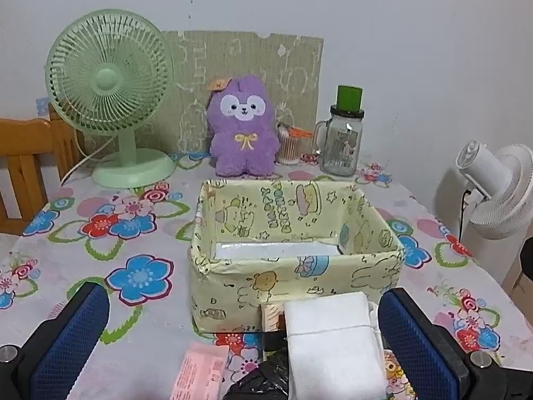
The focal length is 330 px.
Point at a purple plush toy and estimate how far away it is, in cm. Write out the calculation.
Position in the image: (242, 130)
Edges: (210, 131), (275, 124)
Size in pixels = sqrt((275 - 210)**2 + (131 - 124)**2) = 65 px
Real size ~ 13.5 cm
Depth = focal length * real size / size in pixels = 330 * 13.5 / 65 = 68.5 cm
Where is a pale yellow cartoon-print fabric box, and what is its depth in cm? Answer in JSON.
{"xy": [291, 272], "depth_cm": 26.5}
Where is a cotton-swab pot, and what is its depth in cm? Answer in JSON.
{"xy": [289, 145], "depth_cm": 69.2}
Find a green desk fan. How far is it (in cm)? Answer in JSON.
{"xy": [112, 98], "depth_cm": 47.2}
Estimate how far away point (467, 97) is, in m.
0.758
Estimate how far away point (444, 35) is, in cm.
67.6
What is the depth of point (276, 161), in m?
0.727
